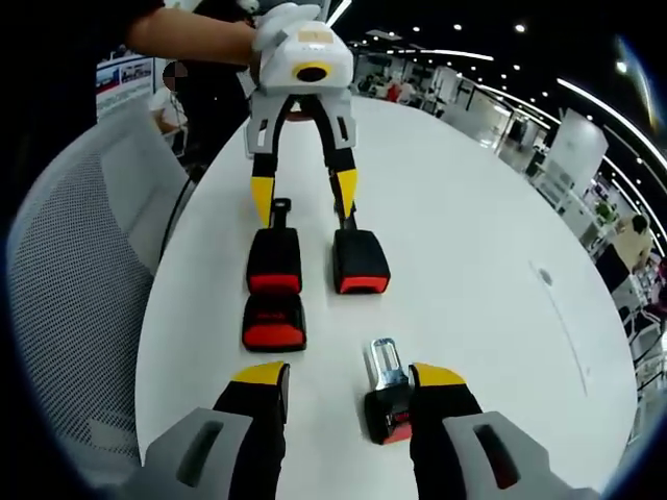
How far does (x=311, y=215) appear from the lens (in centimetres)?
29.4

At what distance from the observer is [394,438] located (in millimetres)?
117

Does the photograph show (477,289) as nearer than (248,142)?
No

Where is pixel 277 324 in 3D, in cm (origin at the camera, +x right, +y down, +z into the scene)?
(-4.8, 5.0, 15.8)

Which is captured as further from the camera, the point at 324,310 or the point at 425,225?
the point at 425,225

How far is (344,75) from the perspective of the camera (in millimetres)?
144

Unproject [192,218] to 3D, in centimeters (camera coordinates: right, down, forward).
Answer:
(-21.0, -5.7, 26.0)

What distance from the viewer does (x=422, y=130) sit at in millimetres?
782

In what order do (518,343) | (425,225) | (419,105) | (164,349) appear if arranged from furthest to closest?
(419,105) → (425,225) → (518,343) → (164,349)

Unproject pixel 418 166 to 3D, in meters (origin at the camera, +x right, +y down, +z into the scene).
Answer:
(0.187, -0.223, 0.477)

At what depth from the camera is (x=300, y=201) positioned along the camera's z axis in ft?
1.02

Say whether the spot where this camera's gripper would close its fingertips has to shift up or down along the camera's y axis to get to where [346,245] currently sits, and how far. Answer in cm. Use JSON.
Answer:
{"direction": "up", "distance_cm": 7.5}

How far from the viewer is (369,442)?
5.12 inches

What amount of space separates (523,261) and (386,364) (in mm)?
346

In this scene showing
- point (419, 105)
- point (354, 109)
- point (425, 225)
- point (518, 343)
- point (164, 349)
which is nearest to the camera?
point (164, 349)

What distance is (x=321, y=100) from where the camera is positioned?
174 mm

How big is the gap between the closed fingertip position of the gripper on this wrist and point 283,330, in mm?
58

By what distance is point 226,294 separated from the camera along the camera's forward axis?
199 millimetres

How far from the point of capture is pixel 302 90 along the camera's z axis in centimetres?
15.7

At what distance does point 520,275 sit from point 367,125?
65.5 cm

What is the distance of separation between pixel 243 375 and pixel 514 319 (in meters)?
0.32

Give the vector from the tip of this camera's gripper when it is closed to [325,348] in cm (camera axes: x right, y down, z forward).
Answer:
(-1.7, 1.6, 5.5)

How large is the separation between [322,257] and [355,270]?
5.7 cm

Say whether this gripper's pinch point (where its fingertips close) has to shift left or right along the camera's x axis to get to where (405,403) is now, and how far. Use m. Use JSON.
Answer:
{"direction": "right", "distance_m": 0.044}

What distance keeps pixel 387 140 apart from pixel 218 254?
1.847 feet

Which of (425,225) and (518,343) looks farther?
(425,225)

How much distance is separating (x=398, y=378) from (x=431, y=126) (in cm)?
116.9
